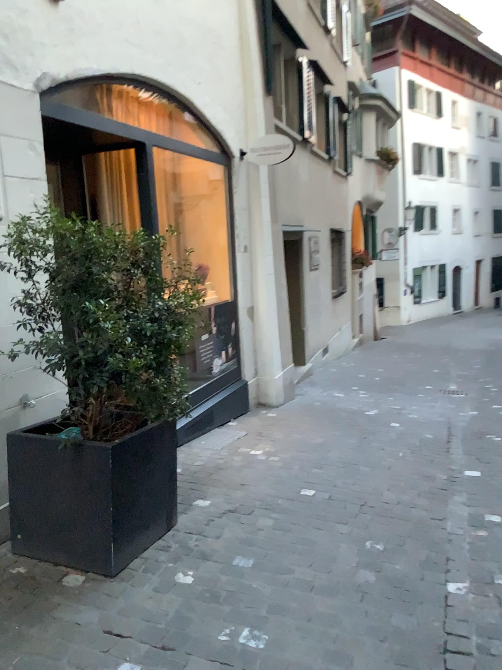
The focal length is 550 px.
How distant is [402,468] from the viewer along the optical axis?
4.05 metres

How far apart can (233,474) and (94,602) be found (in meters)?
1.63

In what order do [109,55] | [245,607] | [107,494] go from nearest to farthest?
[245,607]
[107,494]
[109,55]

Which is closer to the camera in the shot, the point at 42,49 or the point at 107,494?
the point at 107,494

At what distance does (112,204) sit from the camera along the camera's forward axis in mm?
4652

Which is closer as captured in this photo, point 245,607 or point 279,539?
point 245,607

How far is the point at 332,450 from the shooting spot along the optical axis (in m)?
4.43

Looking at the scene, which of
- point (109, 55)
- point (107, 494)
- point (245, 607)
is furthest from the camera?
point (109, 55)

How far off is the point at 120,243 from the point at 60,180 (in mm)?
1744

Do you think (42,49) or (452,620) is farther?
(42,49)

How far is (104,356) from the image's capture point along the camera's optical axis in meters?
2.41

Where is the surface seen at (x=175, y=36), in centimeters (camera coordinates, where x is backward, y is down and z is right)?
(-436, -228, -59)

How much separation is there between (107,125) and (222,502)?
2463mm

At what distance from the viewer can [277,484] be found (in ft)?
12.0

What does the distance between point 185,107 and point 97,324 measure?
289cm

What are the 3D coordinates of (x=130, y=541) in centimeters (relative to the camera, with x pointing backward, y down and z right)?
(-266, 103, -57)

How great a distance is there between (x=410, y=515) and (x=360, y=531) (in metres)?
0.41

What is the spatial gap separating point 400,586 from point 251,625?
72cm

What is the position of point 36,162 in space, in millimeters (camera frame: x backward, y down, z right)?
(-2938, -875, -1130)

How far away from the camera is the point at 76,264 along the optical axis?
2.56 metres

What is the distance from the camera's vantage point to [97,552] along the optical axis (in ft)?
8.34

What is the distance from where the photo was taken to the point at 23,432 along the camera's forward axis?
2.90 m

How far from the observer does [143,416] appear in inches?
104
